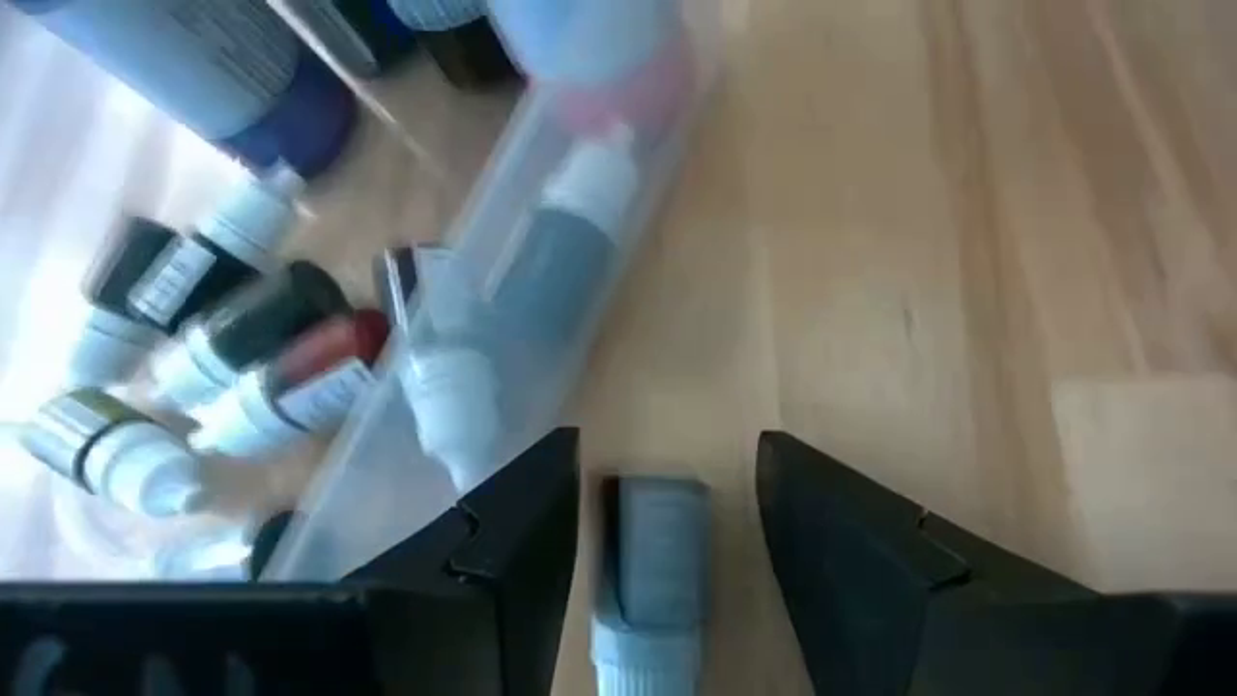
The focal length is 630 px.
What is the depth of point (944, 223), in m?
0.123
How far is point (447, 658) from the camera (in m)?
0.043
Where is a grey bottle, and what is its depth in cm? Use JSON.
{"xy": [652, 582], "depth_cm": 10.2}
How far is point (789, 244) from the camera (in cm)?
13.2
